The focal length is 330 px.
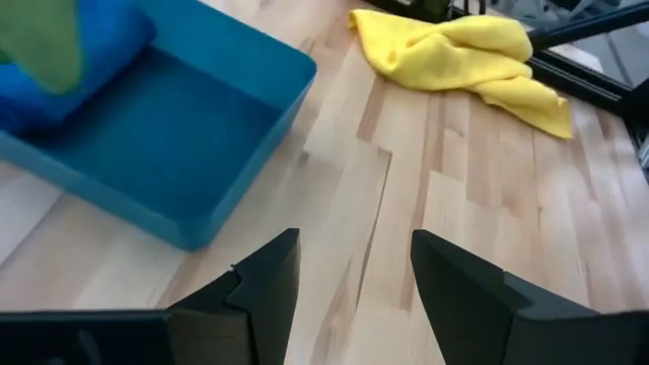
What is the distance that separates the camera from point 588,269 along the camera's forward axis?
332mm

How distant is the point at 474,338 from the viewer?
0.228 ft

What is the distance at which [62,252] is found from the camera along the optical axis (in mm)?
211

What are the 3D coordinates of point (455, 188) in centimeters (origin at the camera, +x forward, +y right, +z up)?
(34.1, 13.4, -0.2)

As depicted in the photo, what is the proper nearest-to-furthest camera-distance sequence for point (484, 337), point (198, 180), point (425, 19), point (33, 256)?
point (484, 337) → point (33, 256) → point (198, 180) → point (425, 19)

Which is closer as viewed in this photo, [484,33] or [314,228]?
[314,228]

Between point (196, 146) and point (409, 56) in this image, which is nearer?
point (196, 146)

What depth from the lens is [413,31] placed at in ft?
1.41

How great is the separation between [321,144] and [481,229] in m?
0.18

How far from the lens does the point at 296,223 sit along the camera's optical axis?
270mm

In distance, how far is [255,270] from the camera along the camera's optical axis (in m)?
0.07

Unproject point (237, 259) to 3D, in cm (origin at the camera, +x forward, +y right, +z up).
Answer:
(24.1, -6.6, -5.4)

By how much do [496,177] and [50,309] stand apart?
40.4 centimetres

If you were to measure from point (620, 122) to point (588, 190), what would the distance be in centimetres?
21.0

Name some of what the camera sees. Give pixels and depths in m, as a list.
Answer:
- blue towel (105, 44): 0.274 m

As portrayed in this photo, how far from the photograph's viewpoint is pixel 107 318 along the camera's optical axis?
0.03 m

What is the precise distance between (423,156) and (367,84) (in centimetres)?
11.2

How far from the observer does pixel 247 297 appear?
0.06 metres
